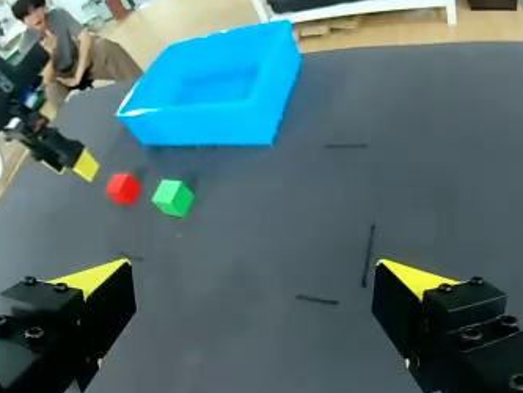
Measured point to point, the cubes at (170,198) and the box at (212,91) are 21.2 centimetres apart.
Of the box and the cubes, the one sitting further away is the box.
The width of the cubes is 4.6 centimetres.
